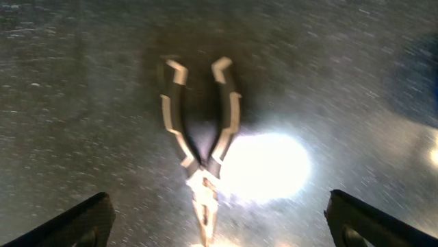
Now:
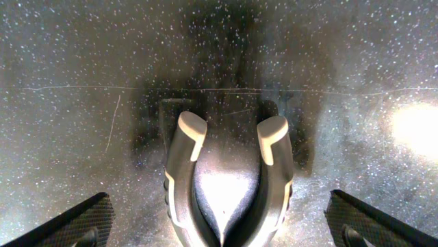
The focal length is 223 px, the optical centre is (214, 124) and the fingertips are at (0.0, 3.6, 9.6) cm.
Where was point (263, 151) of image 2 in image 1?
[218, 75]
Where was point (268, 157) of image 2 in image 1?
[221, 78]
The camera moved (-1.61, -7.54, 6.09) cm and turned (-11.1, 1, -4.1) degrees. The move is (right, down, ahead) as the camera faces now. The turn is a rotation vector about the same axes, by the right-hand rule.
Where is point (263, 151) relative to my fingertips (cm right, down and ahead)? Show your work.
Match in image 1: (218, 75)
Lens distortion: small
With the camera's turn undone = (218, 75) rotated by (11.1, -1, 4.1) degrees = (220, 27)
Disparity in y = 27 - 151 = -124 px
Pixels from centre = 27 - 124 = -97 px
Depth = (focal length · move down - pixels from centre · move ahead) / disparity = (223 · (-7.54) - (-97) · 6.09) / (-124) = (-1681.42 - (-590.73)) / (-124) = -1090.69 / (-124) = 8.8 cm
Right of the camera = (x - centre x) · depth / focal length = (263 - 214) · 8.8 / 223 = 1.9 cm
Down from the camera = (y - centre y) · depth / focal length = (151 - 124) · 8.8 / 223 = 1.1 cm
From the fingertips = (right, down, depth) - fingertips = (1.9, 1.1, 8.8) - (0.0, 3.6, 9.6) = (1.9, -2.5, -0.8) cm
Would closing now pinch that exact spot? no
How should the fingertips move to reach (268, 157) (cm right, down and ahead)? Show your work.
Match in image 1: (221, 78)
Lens distortion: small
With the camera's turn undone = (221, 78) rotated by (11.1, -1, 4.1) degrees = (222, 31)
Disparity in y = 31 - 157 = -126 px
Pixels from centre = 31 - 124 = -93 px
Depth = (focal length · move down - pixels from centre · move ahead) / disparity = (223 · (-7.54) - (-93) · 6.09) / (-126) = (-1681.42 - (-566.37)) / (-126) = -1115.05 / (-126) = 8.8 cm
Right of the camera = (x - centre x) · depth / focal length = (268 - 214) · 8.8 / 223 = 2.1 cm
Down from the camera = (y - centre y) · depth / focal length = (157 - 124) · 8.8 / 223 = 1.3 cm
From the fingertips = (right, down, depth) - fingertips = (2.1, 1.3, 8.8) - (0.0, 3.6, 9.6) = (2.1, -2.3, -0.8) cm
Would closing now pinch that exact spot? no
